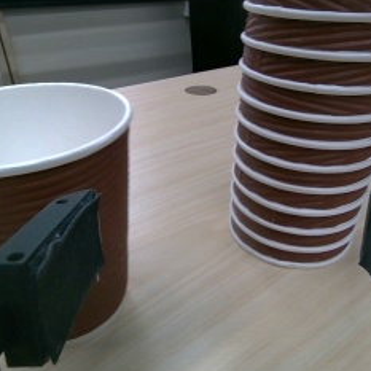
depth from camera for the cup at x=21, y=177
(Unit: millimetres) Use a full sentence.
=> The photo places the cup at x=21, y=177 at a depth of 119 millimeters.
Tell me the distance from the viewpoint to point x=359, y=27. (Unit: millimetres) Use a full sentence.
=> The camera sees point x=359, y=27 at a depth of 143 millimeters.
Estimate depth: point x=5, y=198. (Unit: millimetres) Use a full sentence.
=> Point x=5, y=198 lies at roughly 121 millimeters from the camera.
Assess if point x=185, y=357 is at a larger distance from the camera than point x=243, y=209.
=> No.
